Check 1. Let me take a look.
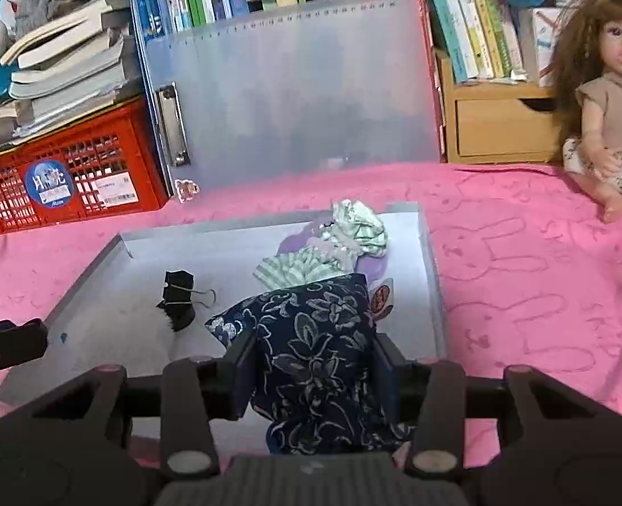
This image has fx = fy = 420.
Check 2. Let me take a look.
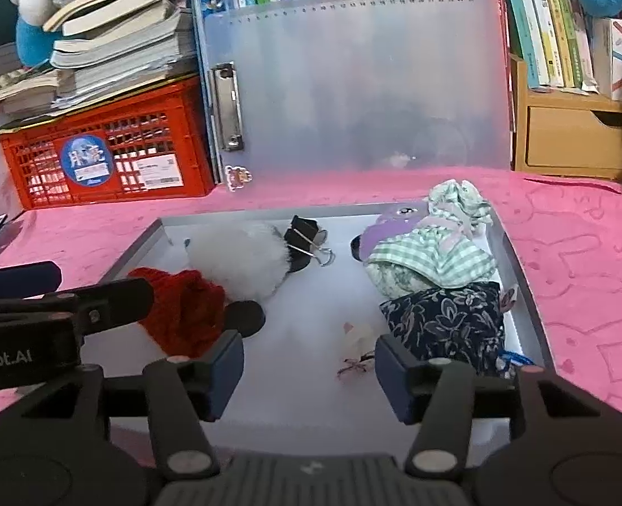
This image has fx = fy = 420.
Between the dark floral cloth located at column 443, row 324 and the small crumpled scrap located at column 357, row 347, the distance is 5.7 cm.
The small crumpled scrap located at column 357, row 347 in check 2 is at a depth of 24.9 cm.
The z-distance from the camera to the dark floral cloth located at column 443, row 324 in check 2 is 21.6 cm.
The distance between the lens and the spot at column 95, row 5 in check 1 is 38.6 cm.
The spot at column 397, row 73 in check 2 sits 40.2 cm from the camera.
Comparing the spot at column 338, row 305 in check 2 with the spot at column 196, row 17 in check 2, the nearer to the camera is the spot at column 338, row 305 in check 2.
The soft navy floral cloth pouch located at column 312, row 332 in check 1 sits 13.9 cm from the camera.
